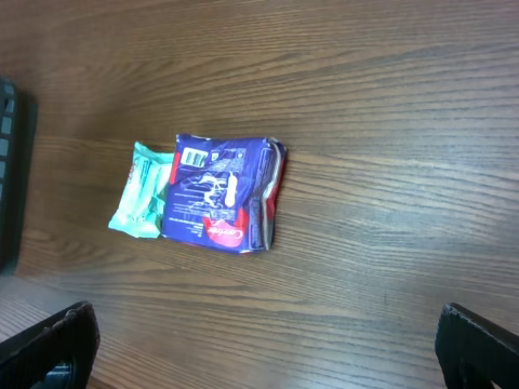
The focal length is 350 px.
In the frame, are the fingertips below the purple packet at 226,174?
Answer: Yes.
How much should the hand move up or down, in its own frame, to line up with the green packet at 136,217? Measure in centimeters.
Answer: The up/down move of the end effector in its own frame that lines it up with the green packet at 136,217 is 14.7 cm down.
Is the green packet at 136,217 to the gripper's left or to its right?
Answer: I'd say left.
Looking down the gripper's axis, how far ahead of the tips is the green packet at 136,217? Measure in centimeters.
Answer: Approximately 32.7 cm.
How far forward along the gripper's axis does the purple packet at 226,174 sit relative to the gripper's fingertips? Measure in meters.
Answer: Close to 0.278 m.
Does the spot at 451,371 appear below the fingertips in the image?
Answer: Yes.
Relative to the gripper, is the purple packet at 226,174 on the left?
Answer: Yes.
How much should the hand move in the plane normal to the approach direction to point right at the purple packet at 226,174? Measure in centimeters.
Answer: Move the gripper 4.3 cm left and 6.7 cm down.
